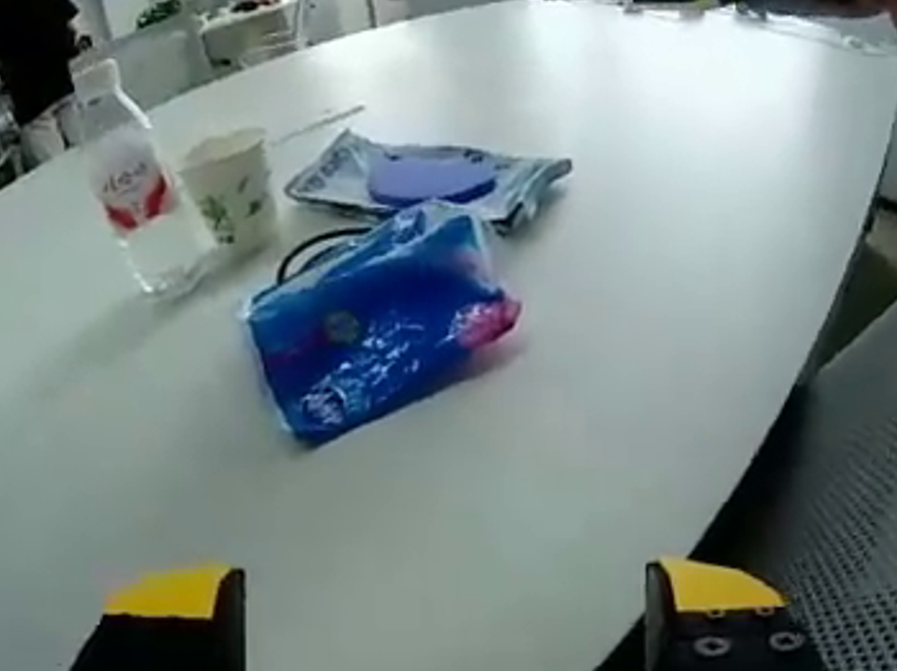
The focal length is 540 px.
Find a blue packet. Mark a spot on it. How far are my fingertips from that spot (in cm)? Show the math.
Where the fingertips would meet: at (433, 540), depth ≈ 12.4 cm
Blue packet: at (385, 318), depth ≈ 27.5 cm
Ahead = object depth − fingertip depth = 27.5 − 12.4 = 15.1 cm
Right of the fingertips ≈ -2.7 cm
Down from the fingertips ≈ -5.7 cm
Total distance = √(ahead² + right² + down²) = √(15.1² + (-2.7)² + (-5.7)²) = 16.4 cm
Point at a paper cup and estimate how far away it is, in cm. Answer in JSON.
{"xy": [226, 170], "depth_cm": 34.3}
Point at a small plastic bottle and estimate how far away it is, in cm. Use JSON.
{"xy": [139, 198], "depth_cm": 30.8}
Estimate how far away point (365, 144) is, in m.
0.477
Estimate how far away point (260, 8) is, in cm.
312.6
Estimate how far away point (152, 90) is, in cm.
144.7
